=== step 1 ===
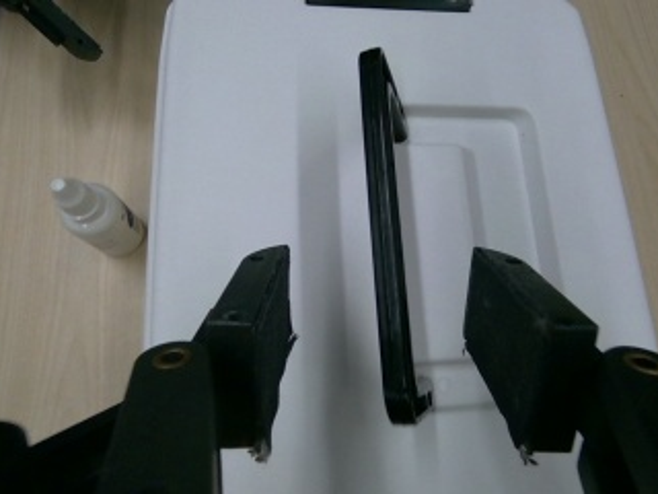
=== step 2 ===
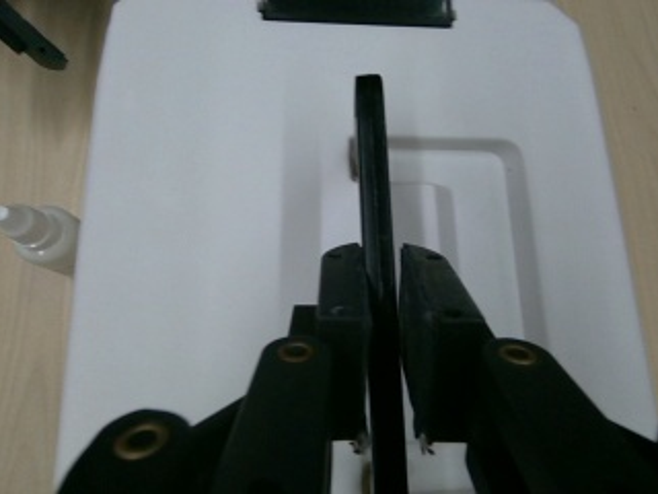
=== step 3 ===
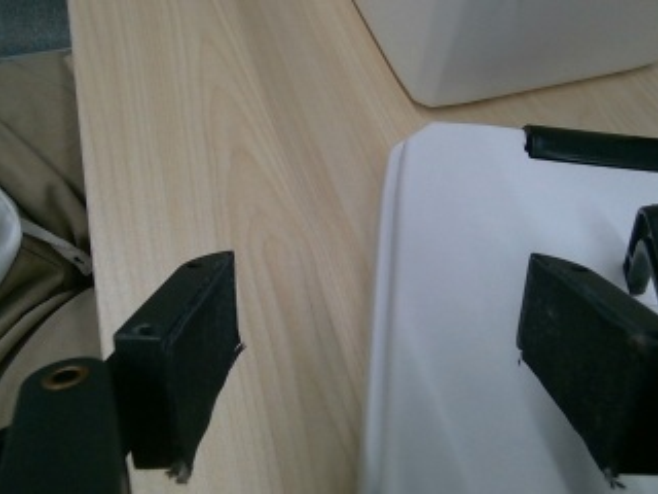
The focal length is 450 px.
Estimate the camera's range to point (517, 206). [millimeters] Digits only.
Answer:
167
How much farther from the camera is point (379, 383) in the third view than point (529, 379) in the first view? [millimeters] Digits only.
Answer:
70
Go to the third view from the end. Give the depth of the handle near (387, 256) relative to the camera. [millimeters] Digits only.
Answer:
122
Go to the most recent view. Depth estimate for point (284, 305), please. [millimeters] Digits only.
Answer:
175
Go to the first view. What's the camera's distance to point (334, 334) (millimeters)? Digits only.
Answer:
144
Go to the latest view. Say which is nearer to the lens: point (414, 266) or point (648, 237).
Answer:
point (648, 237)
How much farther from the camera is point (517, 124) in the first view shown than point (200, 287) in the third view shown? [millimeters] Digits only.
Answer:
94
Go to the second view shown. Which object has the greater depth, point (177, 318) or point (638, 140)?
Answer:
point (638, 140)
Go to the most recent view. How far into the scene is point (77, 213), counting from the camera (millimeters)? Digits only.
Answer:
319
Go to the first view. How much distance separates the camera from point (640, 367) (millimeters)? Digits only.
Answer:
65
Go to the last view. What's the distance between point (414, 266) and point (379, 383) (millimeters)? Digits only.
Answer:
41
